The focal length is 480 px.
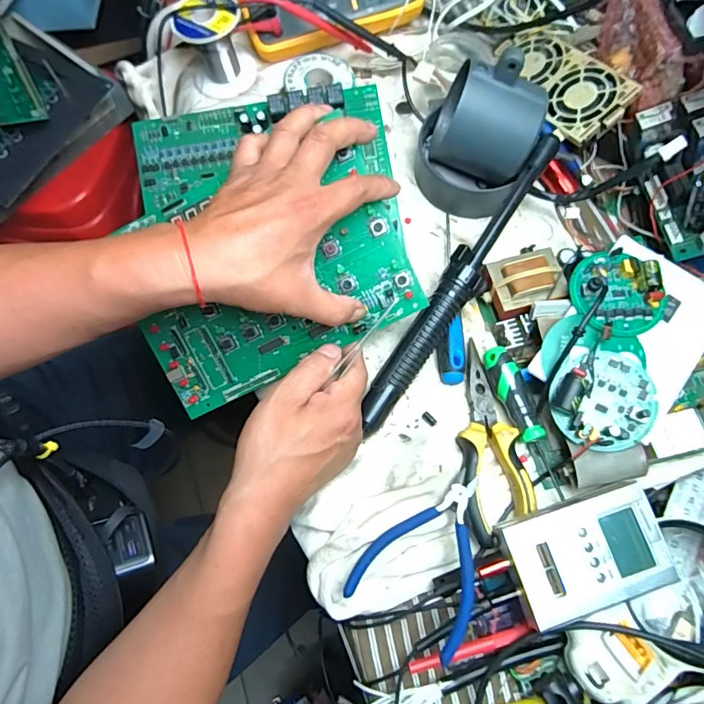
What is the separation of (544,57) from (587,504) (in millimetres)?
407

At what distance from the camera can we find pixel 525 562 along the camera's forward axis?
31.5 centimetres

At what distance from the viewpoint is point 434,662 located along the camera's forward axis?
31.8cm

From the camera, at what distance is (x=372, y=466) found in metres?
0.370

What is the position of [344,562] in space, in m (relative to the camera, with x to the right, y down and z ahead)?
(-0.006, 0.153, 0.343)

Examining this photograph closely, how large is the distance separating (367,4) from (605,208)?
1.020ft

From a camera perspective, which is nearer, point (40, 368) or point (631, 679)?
point (631, 679)

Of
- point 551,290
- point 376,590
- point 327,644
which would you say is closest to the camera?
point 376,590

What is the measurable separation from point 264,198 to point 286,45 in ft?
0.909

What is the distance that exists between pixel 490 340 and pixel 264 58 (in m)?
0.372

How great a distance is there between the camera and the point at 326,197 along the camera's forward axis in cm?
32.0

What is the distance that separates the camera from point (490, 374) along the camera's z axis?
1.278 feet

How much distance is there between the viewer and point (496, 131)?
0.397 meters

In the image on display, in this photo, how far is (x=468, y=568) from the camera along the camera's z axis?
1.048ft

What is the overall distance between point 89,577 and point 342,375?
0.236 m

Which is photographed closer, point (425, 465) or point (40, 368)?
point (425, 465)

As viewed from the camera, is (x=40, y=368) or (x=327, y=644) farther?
(x=327, y=644)

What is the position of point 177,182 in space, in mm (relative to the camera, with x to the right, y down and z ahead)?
(-160, -155, 443)

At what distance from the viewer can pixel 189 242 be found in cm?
29.6

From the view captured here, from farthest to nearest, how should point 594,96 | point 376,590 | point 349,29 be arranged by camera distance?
point 349,29 > point 594,96 > point 376,590

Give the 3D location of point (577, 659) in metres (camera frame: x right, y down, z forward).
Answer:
(0.148, 0.203, 0.309)

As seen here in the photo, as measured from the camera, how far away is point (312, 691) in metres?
0.797

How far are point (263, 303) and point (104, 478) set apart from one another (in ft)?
0.753
